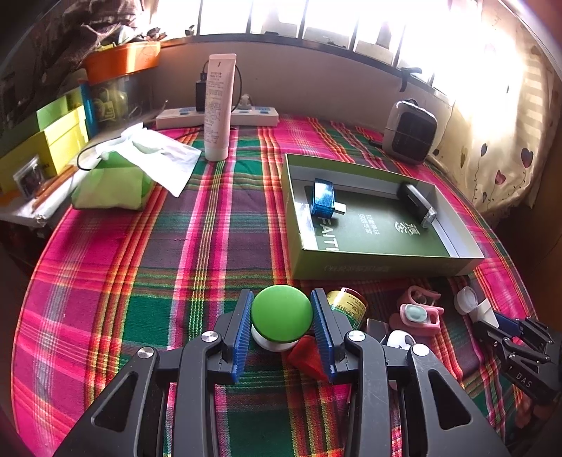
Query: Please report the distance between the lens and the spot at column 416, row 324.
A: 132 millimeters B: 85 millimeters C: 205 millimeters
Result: A
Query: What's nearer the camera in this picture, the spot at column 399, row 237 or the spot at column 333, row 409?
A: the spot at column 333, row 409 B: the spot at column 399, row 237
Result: A
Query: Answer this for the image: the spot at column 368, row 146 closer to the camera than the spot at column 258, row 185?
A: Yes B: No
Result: B
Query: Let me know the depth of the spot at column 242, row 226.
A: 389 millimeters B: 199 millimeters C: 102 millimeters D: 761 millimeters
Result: B
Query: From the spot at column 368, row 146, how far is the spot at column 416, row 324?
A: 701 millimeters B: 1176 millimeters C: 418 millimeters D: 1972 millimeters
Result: C
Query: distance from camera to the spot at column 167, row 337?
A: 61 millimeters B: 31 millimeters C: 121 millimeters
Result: C
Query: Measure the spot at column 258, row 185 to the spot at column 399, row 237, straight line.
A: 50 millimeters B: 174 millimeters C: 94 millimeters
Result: B
